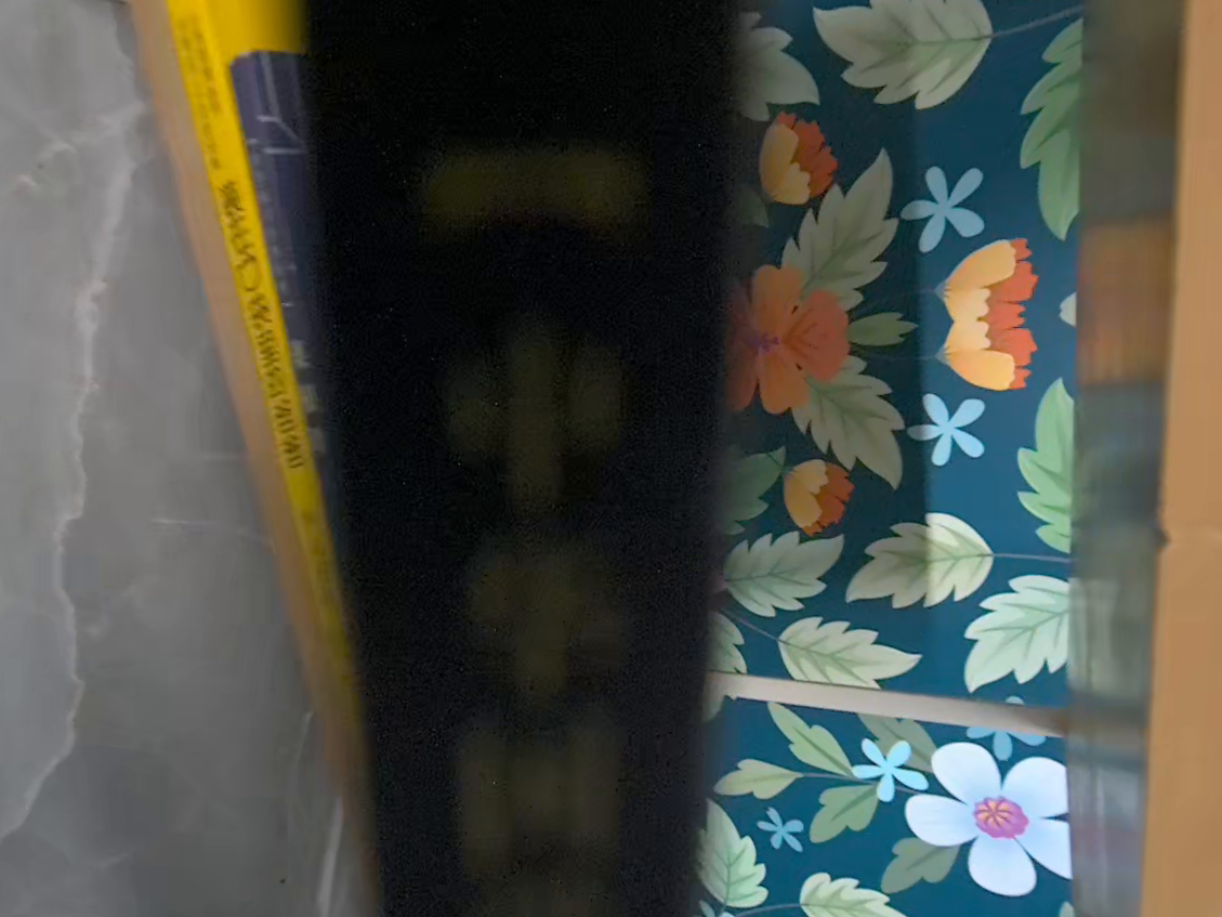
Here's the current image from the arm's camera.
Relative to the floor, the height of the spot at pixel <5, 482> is 0.0 inches.
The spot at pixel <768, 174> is 3.1 inches above the floor.
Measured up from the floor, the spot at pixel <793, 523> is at 3.1 inches.
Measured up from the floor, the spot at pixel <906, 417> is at 5.3 inches.
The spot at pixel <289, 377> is 1.9 inches above the floor.
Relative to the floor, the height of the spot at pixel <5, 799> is 0.0 inches.
